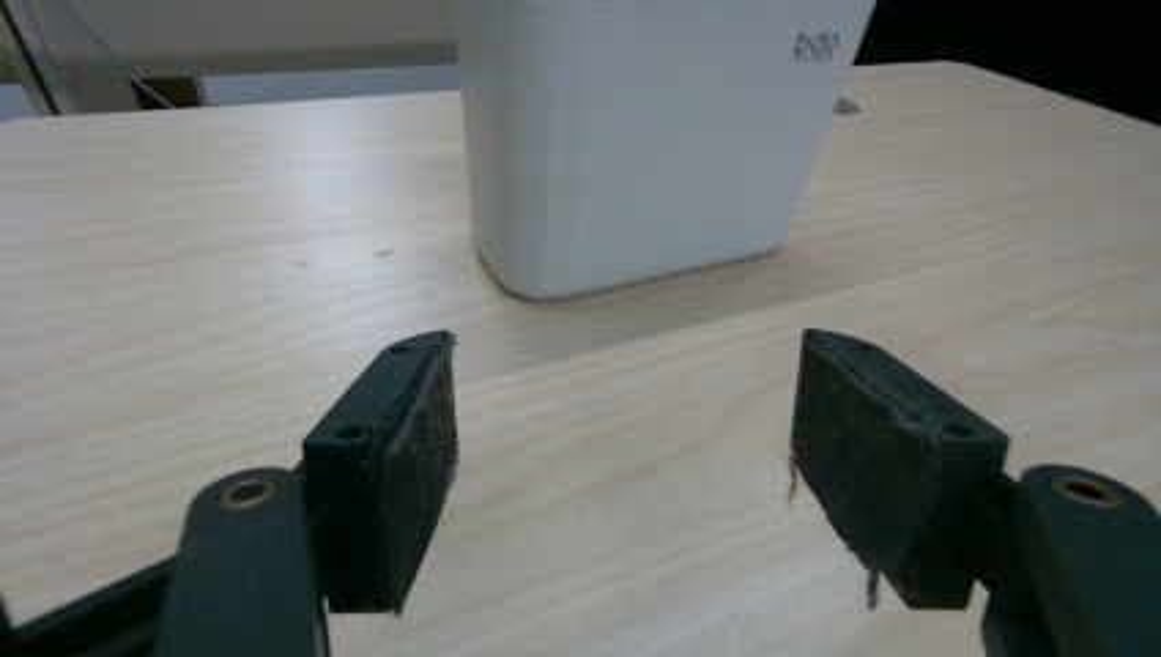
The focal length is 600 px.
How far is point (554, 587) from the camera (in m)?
0.146
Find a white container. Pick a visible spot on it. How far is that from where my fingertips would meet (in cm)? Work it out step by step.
Where the fingertips would meet: pixel (631, 367), depth ≈ 11.4 cm
White container: pixel (650, 102), depth ≈ 19.2 cm
Forward = object depth − fingertip depth = 19.2 − 11.4 = 7.8 cm
Right of the fingertips ≈ 1.3 cm
Down from the fingertips ≈ -8.1 cm
Straight-line distance = √(forward² + right² + down²) = √(7.8² + 1.3² + (-8.1)²) = 11.3 cm
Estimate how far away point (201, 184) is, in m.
0.292
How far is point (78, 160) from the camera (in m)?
0.301
